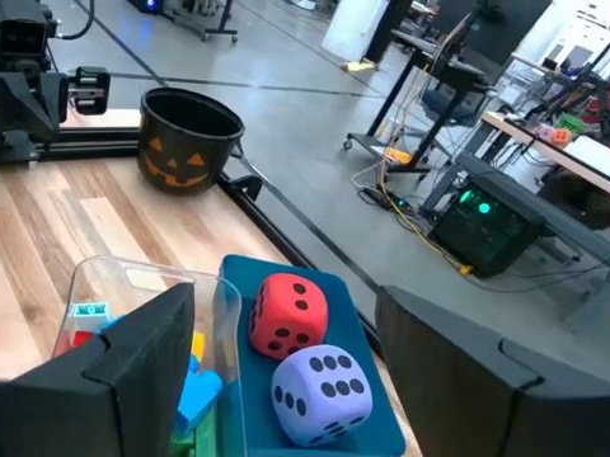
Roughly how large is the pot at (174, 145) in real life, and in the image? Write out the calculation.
Actual size ≈ 15.2 cm
Edge pixels: (140, 132), (230, 154)
Size in the image = √((230 − 140)² + (154 − 132)²) = 93 px
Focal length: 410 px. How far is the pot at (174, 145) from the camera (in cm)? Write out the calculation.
Distance = focal length × actual size ÷ size in the image = 410 × 15.2 ÷ 93 = 67.0 cm
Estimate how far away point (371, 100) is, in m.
5.214
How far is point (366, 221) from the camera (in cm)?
295.6
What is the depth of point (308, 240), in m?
2.523
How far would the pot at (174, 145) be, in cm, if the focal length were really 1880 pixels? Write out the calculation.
Distance = focal length × actual size ÷ size in the image = 1880 × 15.2 ÷ 93 = 307.3 cm
